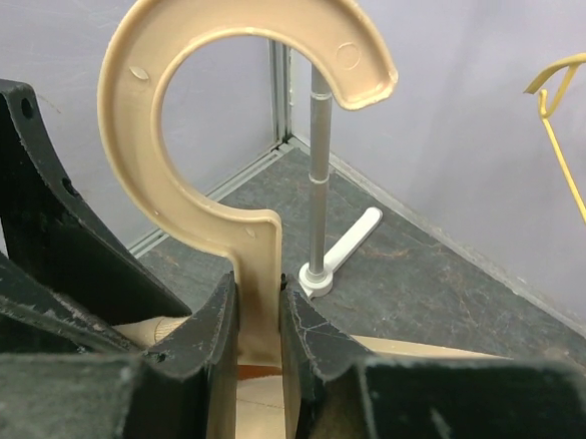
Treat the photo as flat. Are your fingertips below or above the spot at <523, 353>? Above
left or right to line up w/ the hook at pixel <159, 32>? Left
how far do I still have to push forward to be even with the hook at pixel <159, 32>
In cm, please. About 1.7 centimetres
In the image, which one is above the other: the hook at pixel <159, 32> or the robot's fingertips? The hook at pixel <159, 32>
